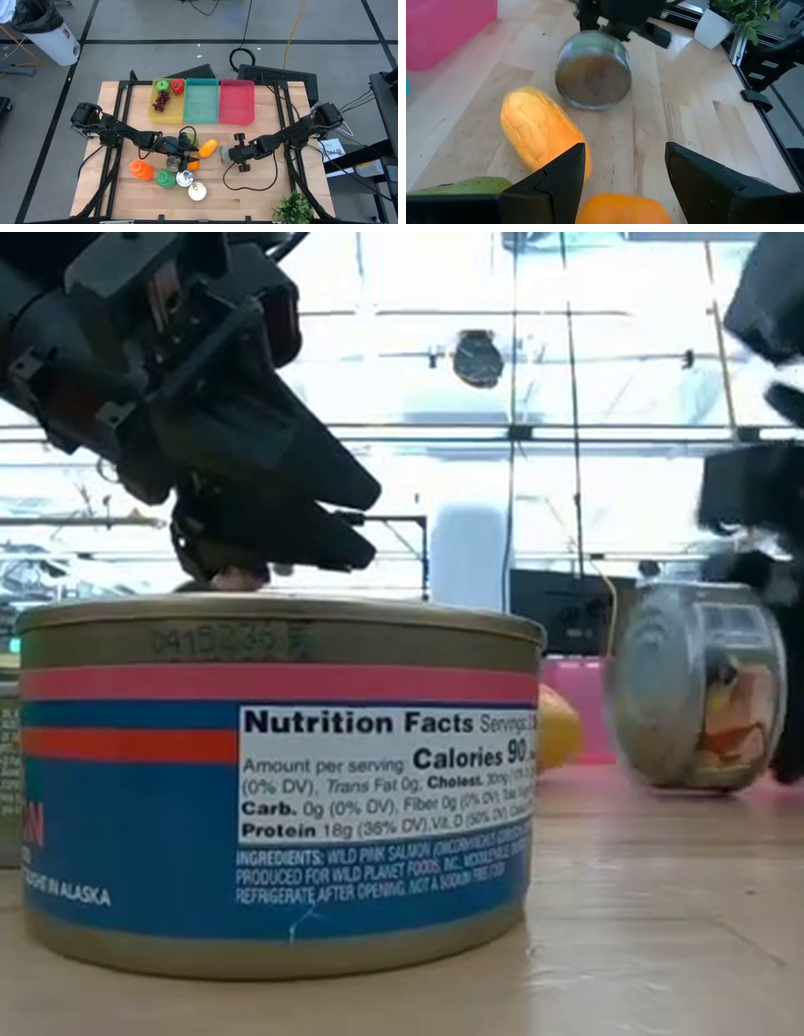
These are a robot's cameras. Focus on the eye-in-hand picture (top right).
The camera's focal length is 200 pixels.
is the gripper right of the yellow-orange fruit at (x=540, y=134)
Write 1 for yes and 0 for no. 1
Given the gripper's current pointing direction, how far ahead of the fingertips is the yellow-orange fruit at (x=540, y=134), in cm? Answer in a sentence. For the fingertips to be even with the yellow-orange fruit at (x=540, y=134), the arm must advance 5.0 cm.
